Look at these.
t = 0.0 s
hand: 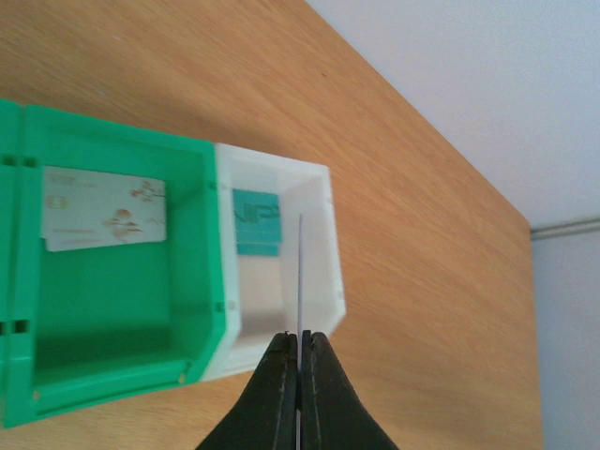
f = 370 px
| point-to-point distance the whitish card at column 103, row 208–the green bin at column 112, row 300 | 72mm |
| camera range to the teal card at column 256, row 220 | 372mm |
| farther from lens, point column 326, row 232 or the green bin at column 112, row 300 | point column 326, row 232 |
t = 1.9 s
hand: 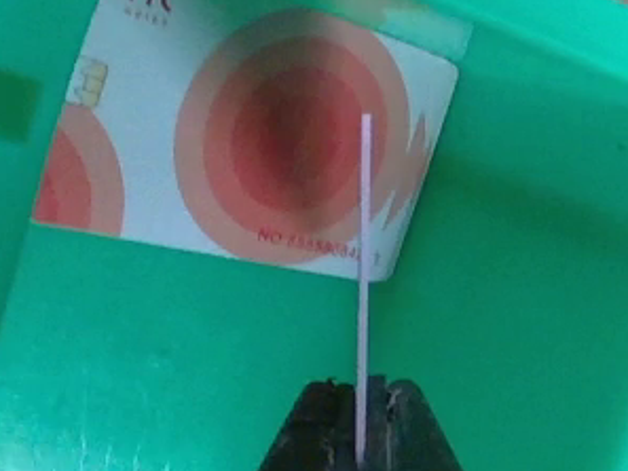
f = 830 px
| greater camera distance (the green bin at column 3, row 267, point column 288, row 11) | point column 288, row 11 |
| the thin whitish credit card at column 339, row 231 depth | 186mm |
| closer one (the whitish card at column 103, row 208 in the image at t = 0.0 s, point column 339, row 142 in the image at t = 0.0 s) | the whitish card at column 103, row 208 in the image at t = 0.0 s |
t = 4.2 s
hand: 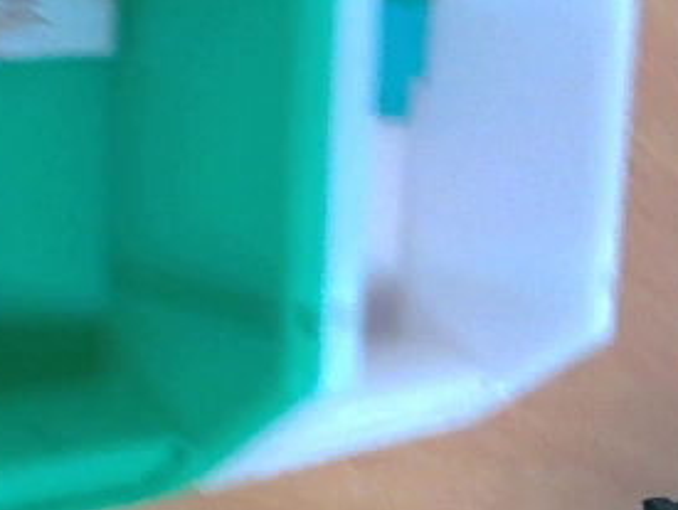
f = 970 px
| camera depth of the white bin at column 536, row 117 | 301mm |
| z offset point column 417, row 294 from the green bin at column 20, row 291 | 91mm |
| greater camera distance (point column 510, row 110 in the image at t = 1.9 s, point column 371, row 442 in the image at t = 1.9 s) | point column 510, row 110 in the image at t = 1.9 s |
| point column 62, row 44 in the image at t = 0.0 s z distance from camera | 302mm |
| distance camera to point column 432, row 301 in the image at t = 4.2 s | 335mm |
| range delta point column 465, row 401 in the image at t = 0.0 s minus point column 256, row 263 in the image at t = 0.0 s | 184mm |
